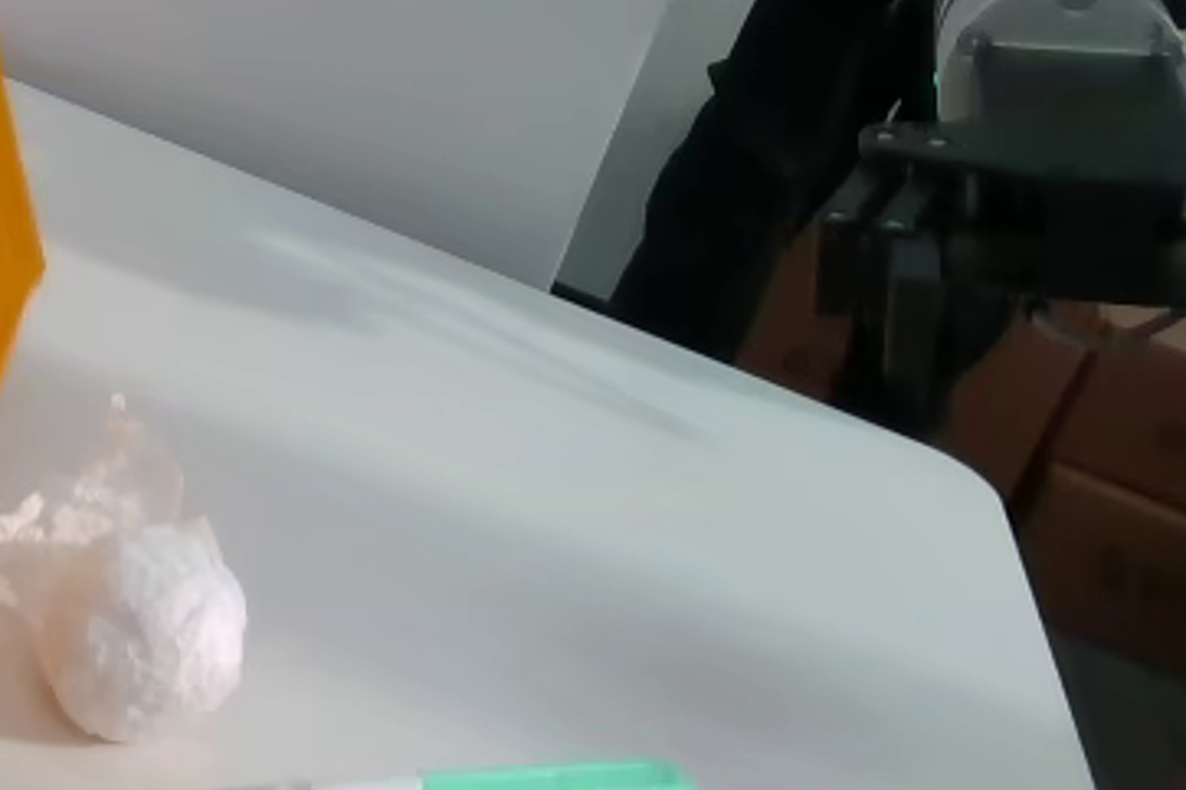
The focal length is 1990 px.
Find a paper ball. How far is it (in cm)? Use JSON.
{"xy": [135, 608], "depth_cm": 43.9}
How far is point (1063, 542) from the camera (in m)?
2.619
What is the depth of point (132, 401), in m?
0.612
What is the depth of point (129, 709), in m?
0.441
